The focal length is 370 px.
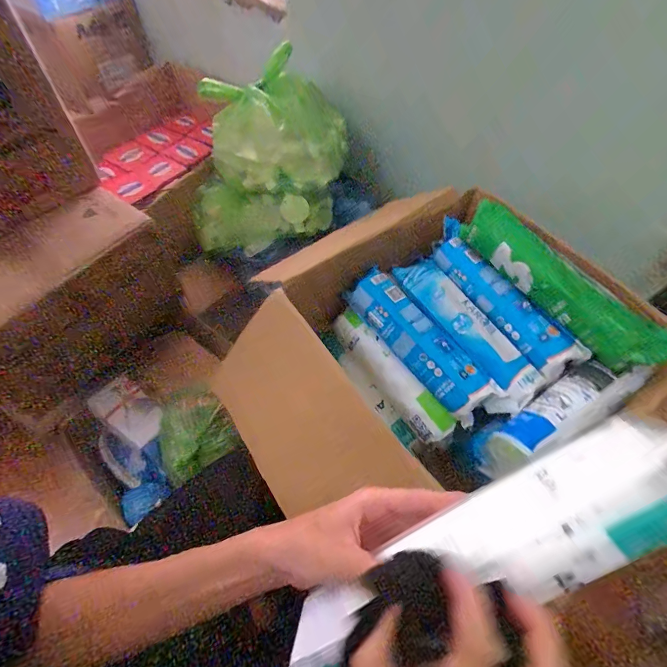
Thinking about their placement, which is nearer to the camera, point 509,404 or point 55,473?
point 509,404

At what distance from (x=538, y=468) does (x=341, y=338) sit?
437mm

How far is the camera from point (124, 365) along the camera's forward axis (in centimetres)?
81.4

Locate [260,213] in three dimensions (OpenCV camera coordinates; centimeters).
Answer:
(-17.8, -29.3, 90.5)

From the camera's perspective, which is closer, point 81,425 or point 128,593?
point 128,593

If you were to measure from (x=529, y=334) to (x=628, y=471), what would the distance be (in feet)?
1.189

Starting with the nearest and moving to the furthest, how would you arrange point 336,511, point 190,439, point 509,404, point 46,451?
point 336,511 → point 509,404 → point 190,439 → point 46,451

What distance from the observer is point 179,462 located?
68.5cm

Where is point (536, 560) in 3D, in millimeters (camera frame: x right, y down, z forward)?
(118, 132, 216)

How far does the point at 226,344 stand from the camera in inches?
35.23

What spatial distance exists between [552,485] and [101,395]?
2.838ft

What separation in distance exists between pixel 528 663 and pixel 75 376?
34.38 inches

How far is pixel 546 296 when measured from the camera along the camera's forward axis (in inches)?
20.90

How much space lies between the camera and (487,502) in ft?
0.801

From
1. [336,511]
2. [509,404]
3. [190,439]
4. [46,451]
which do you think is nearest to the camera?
[336,511]

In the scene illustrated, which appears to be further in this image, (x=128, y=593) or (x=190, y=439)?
(x=190, y=439)

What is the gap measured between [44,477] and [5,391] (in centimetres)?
20.0

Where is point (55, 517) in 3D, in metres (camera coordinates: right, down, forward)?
(-0.586, 0.388, 0.783)

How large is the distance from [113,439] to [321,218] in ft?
2.317

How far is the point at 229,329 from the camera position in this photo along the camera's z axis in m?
0.883

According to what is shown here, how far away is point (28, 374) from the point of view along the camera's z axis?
737 mm

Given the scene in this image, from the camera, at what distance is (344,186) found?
0.881 meters

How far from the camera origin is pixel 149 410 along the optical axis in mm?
847
